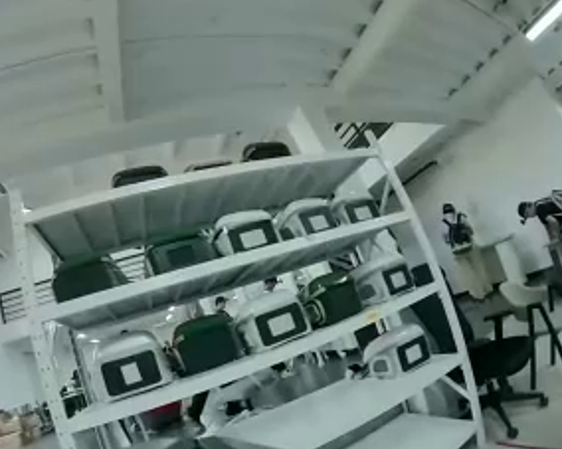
Question: How far is pixel (220, 56) from me, looking through this camera?
Answer: The camera is separated from pixel (220, 56) by 2.11 meters.

Question: Looking at this photo, what's the depth of pixel (236, 76)?
Answer: From the lens, pixel (236, 76) is about 2.36 meters away.

Question: Report the point-to-point distance between pixel (353, 319) and pixel (236, 76).
Answer: The straight-line distance between pixel (353, 319) and pixel (236, 76) is 2.01 meters.

Question: What is the distance between pixel (347, 82) and pixel (272, 372), measured point to point?
Answer: The direct distance between pixel (347, 82) and pixel (272, 372) works out to 2.68 meters.

Question: What's the spatial distance between pixel (220, 56) and pixel (380, 38)?
Answer: The distance from pixel (220, 56) to pixel (380, 38) is 1.27 meters.

Question: Could you figure out which of pixel (353, 319) and pixel (111, 82) is farther away?
Answer: Given pixel (353, 319) and pixel (111, 82), the farther one from the lens is pixel (111, 82).

Question: Is pixel (347, 82) or is pixel (380, 38) the farther one from the camera?
Answer: For pixel (347, 82) versus pixel (380, 38), the deeper object is pixel (347, 82).

Question: From where this photo was taken, how far away is pixel (272, 372)?
Answer: Measured from the camera, pixel (272, 372) is 2.43 meters away.

